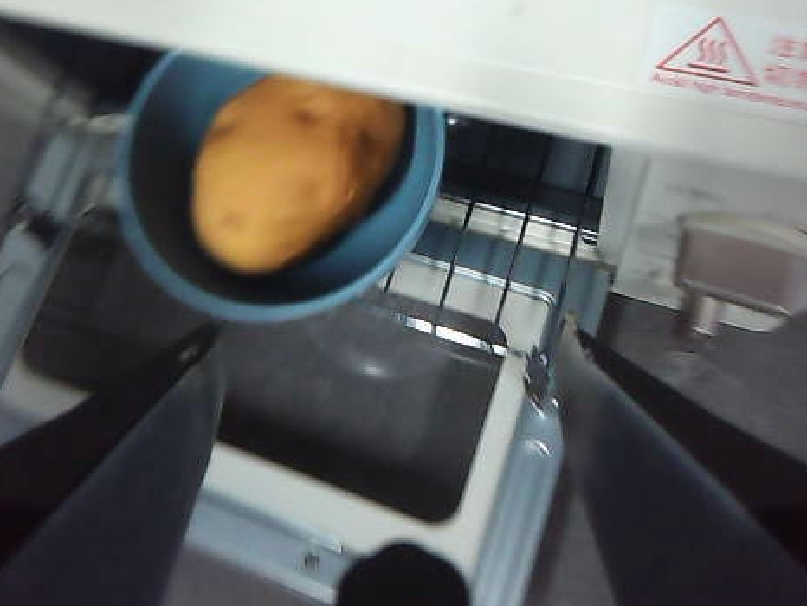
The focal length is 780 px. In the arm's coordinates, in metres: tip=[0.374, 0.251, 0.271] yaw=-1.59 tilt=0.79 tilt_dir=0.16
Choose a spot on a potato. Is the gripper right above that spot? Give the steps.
Potato: at (296, 153)
Where the gripper would land: (477, 459)
Error right in the image ~ -0.044 m
Error up in the image ~ 0.078 m
Image right, in the arm's axes = (cos(yaw), sin(yaw)) = (cos(-1.59), sin(-1.59)) = (-0.019, -1.000)
Image up, in the arm's axes = (-sin(yaw), cos(yaw)) = (1.000, -0.019)
Move = error right * image right + error up * image up = -0.044 * (-0.019, -1.000) + 0.078 * (1.000, -0.019) = (0.079, 0.043) m
Target = tip + move = (0.374, 0.251) + (0.079, 0.043) = (0.453, 0.294) m
Distance to move = sqrt(0.079**2 + 0.043**2) = 0.090 m
Lined up (within 0.02 m)? 0.090 >= 0.02, so no
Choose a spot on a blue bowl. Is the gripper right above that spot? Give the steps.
Blue bowl: at (174, 108)
Where the gripper would land: (477, 459)
Error right in the image ~ -0.101 m
Error up in the image ~ 0.115 m
Image right, in the arm's axes = (cos(yaw), sin(yaw)) = (cos(-1.59), sin(-1.59)) = (-0.019, -1.000)
Image up, in the arm's axes = (-sin(yaw), cos(yaw)) = (1.000, -0.019)
Move = error right * image right + error up * image up = -0.101 * (-0.019, -1.000) + 0.115 * (1.000, -0.019) = (0.117, 0.099) m
Target = tip + move = (0.374, 0.251) + (0.117, 0.099) = (0.491, 0.350) m
Distance to move = sqrt(0.117**2 + 0.099**2) = 0.153 m
Lined up (within 0.02 m)? 0.153 >= 0.02, so no
